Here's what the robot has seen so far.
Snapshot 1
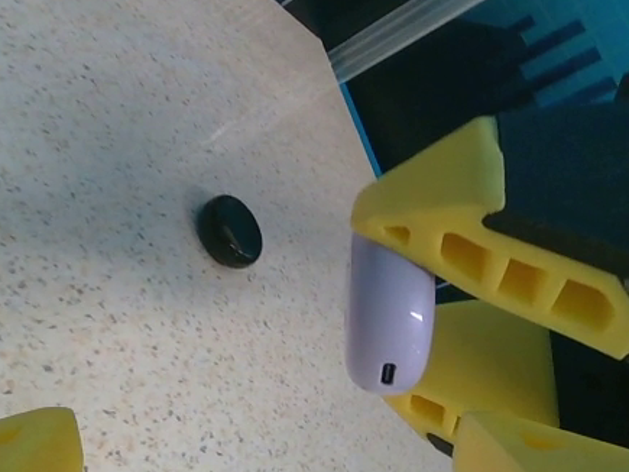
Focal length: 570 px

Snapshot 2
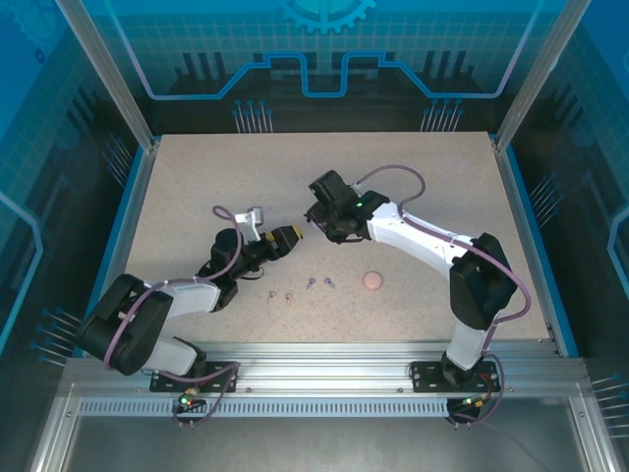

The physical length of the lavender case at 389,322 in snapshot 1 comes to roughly 3 centimetres.
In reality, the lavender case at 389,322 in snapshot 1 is 2 centimetres wide.
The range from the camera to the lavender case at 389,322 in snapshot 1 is 13 centimetres.
